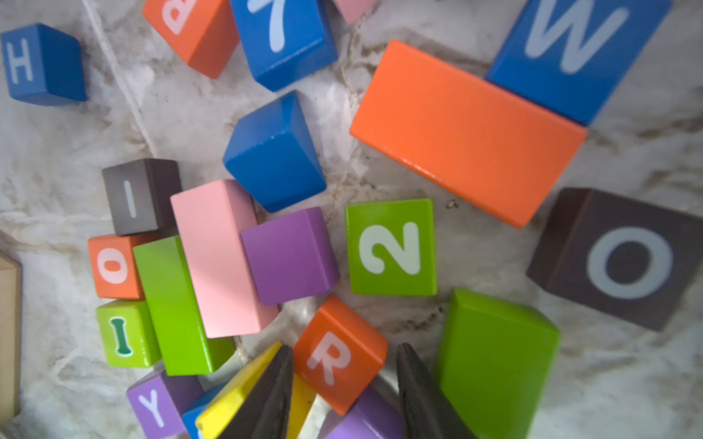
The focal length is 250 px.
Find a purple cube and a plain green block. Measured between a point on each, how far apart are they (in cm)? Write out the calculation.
Purple cube: pixel (289, 255), depth ≈ 9.2 cm
Plain green block: pixel (494, 365), depth ≈ 7.7 cm
Gap in the image plane ≈ 7.4 cm
Depth gap = 9.2 - 7.7 = 1.5 cm
Distance = sqrt(gap in the image plane^2 + depth gap^2) = sqrt(7.4^2 + 1.5^2) = 7.6 cm
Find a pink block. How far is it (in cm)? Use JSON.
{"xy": [220, 258], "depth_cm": 10.1}
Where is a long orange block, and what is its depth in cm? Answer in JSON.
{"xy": [468, 132], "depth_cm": 7.2}
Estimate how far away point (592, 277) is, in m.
0.068
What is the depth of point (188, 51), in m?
0.094
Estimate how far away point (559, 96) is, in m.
0.065
